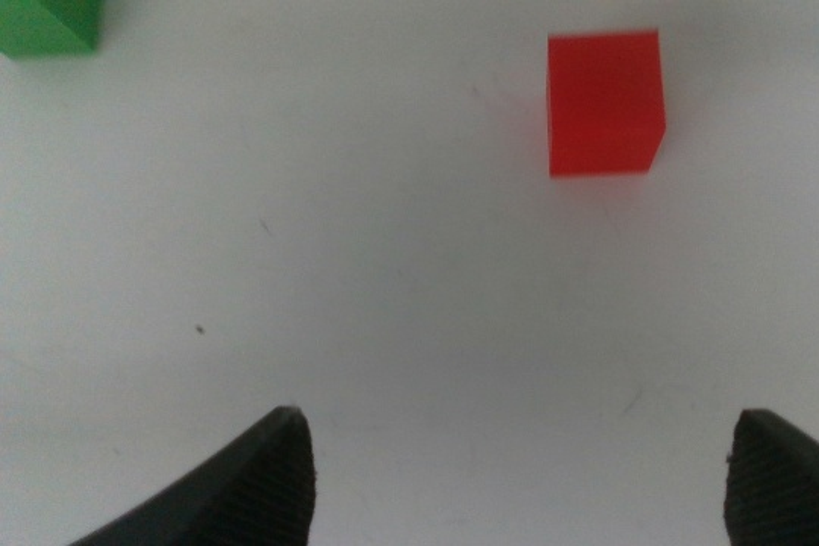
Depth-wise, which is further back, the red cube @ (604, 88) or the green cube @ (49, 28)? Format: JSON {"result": "green cube"}
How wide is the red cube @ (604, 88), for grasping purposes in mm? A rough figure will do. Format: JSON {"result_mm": 49}
